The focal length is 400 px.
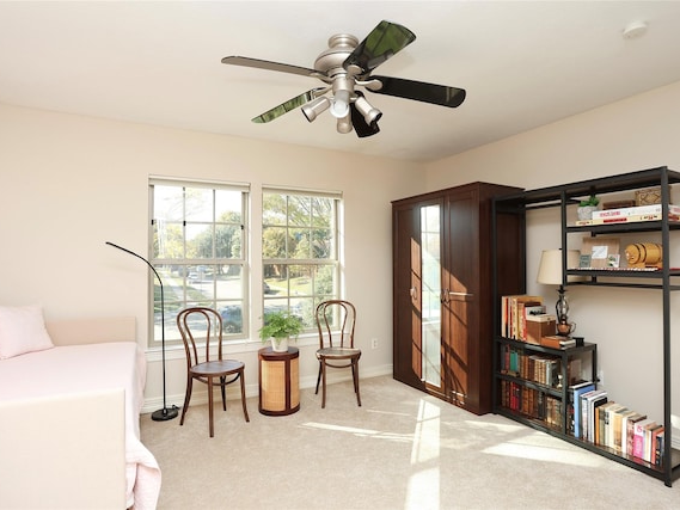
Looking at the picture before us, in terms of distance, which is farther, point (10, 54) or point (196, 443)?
point (196, 443)

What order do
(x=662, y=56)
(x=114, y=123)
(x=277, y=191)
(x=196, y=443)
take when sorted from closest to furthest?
(x=662, y=56)
(x=196, y=443)
(x=114, y=123)
(x=277, y=191)

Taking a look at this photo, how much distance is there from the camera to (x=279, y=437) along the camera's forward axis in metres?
3.03

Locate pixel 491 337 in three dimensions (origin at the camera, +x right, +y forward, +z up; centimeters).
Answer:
(133, 352, -72)

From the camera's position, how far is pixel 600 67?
2561mm

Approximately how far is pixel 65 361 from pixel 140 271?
111 cm

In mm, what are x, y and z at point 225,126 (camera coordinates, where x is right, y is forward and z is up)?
(-1043, 3688, 1176)

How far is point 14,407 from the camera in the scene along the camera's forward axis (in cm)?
161

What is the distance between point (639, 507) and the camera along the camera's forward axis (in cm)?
213

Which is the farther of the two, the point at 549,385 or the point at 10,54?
the point at 549,385

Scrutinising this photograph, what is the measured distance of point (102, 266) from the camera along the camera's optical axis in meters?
3.48

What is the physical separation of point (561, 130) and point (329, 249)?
2548 millimetres

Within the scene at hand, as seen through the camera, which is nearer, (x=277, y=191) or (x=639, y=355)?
(x=639, y=355)

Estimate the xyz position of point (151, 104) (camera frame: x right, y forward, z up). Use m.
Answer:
(-1.48, 3.18, 1.18)

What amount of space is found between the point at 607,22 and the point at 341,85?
144 centimetres

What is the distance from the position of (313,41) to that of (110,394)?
6.72 ft

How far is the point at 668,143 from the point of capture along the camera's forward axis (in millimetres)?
2816

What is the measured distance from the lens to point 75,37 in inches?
88.5

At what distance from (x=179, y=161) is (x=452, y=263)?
107 inches

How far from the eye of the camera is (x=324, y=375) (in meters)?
3.59

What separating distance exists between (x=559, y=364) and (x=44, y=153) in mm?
4435

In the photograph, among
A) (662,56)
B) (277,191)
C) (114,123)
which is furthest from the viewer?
(277,191)

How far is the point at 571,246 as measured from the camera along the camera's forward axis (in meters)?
3.39
